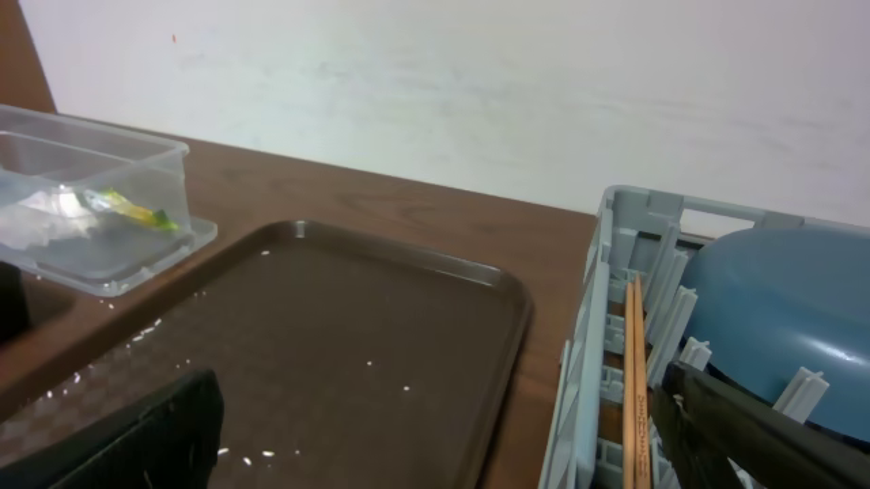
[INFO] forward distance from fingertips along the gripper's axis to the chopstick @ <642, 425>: 0.13 meters.
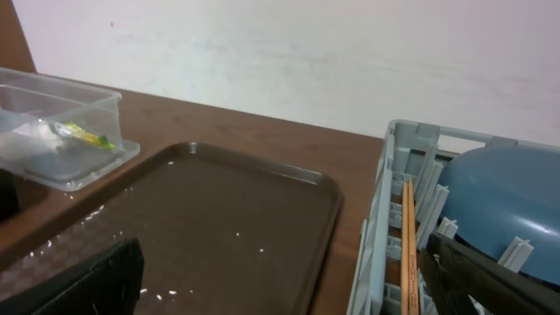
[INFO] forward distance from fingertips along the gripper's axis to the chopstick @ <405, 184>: 0.29 meters.
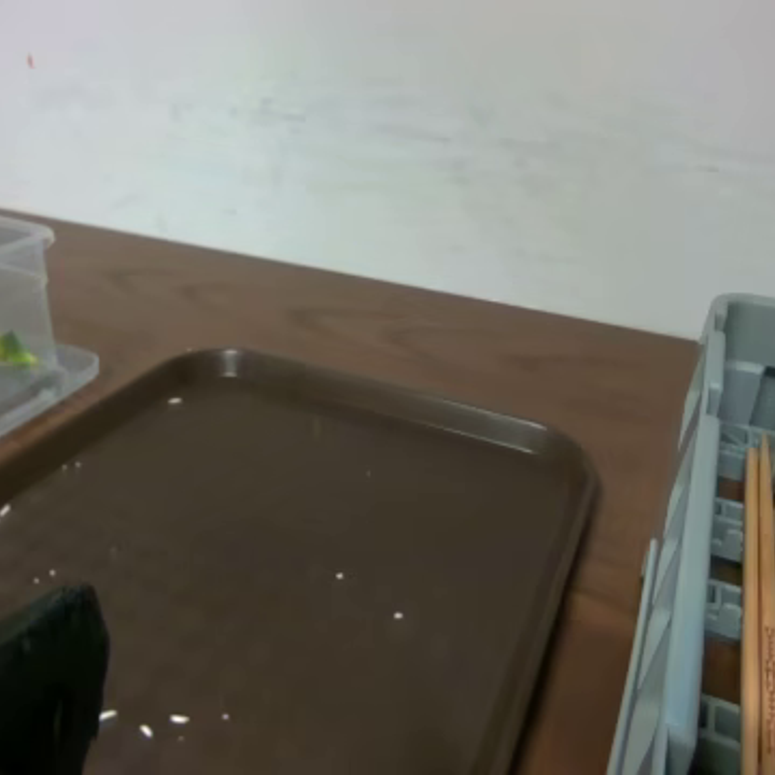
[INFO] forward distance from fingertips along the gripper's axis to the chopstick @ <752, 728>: 0.11 meters.
